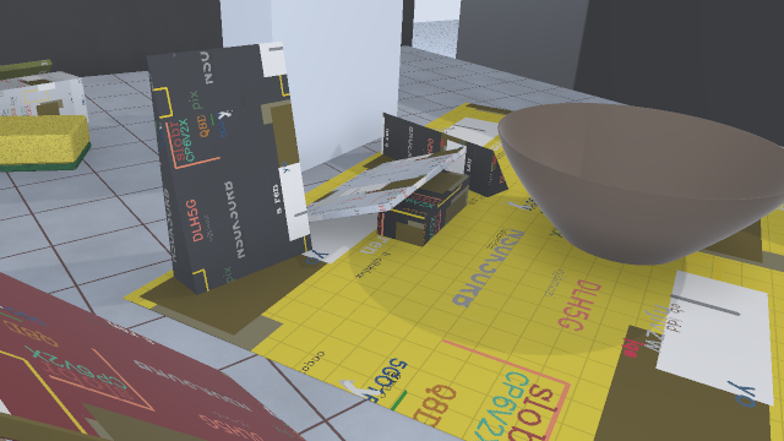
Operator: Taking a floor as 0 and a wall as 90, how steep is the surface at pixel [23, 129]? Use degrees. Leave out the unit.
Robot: 0
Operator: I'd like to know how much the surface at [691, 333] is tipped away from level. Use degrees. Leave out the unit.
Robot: 0
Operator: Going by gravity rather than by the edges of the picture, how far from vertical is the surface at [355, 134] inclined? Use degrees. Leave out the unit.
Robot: 0
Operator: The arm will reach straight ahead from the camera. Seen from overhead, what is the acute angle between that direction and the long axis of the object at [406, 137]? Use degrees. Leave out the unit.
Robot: 45
